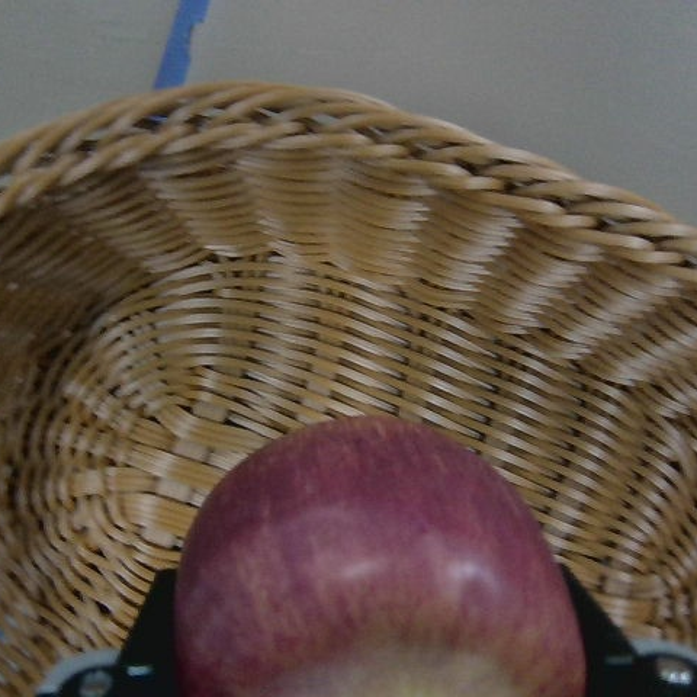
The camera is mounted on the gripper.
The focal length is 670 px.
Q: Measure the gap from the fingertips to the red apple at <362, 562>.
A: Roughly 1.4 in.
